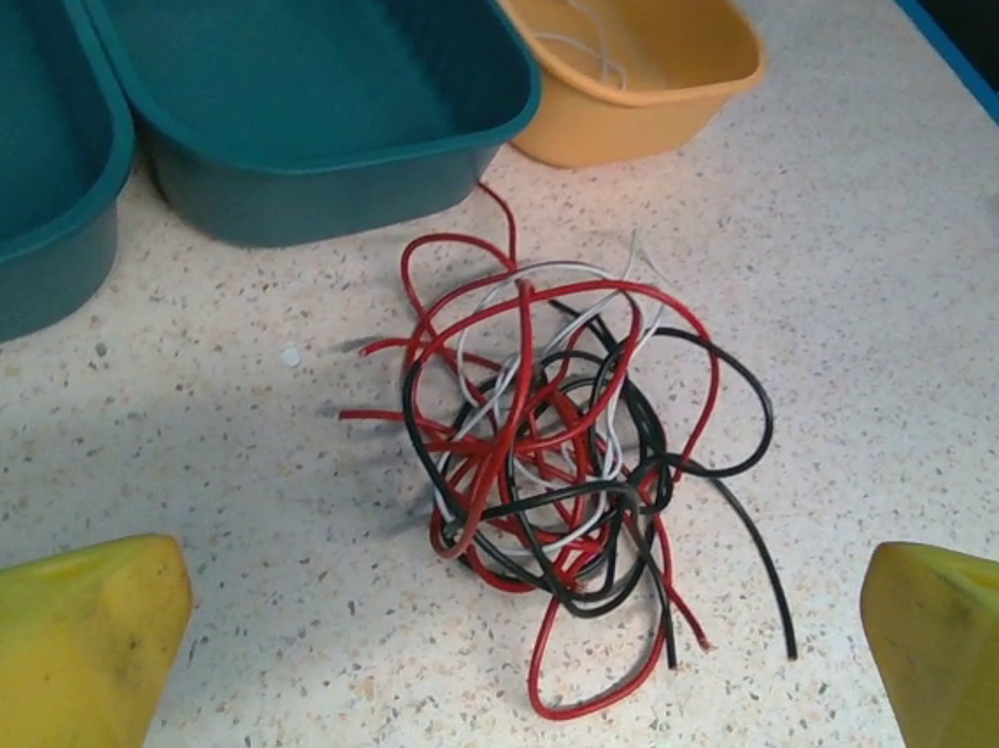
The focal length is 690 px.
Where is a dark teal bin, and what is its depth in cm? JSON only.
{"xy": [325, 72], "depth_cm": 33.7}
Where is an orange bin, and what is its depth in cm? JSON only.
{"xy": [651, 48], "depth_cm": 43.7}
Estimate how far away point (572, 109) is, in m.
0.317
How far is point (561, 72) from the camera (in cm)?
30.1
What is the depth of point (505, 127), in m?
0.269
